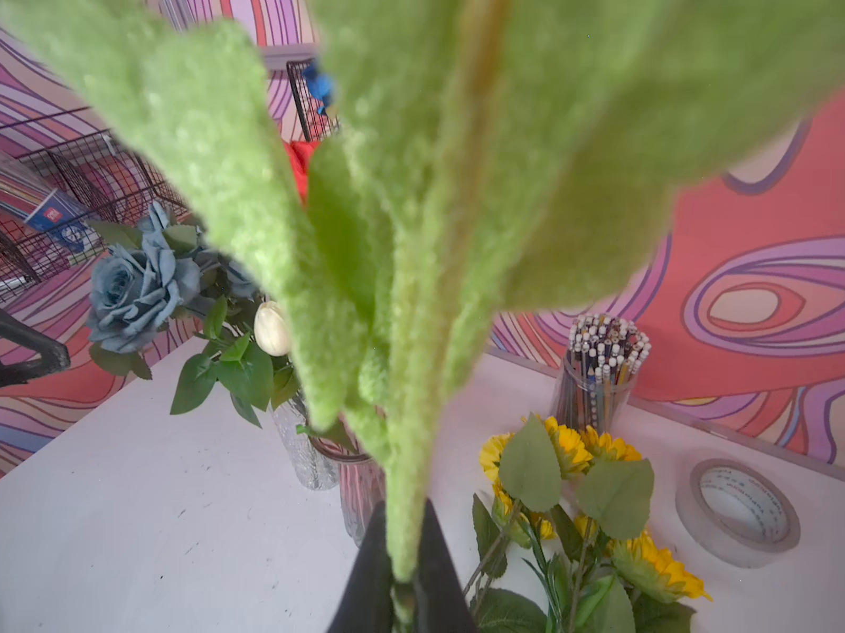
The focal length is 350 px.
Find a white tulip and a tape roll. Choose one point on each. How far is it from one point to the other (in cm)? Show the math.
White tulip: at (267, 335), depth ≈ 30.1 cm
Tape roll: at (739, 517), depth ≈ 43.9 cm
Gap in the image plane ≈ 57.4 cm
Depth gap = 43.9 − 30.1 = 13.8 cm
Total distance = √(gap in the image plane² + depth gap²) = √(57.4² + 13.8²) = 59.0 cm
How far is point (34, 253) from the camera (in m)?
0.496
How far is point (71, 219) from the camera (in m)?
0.495
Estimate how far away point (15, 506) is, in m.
0.534
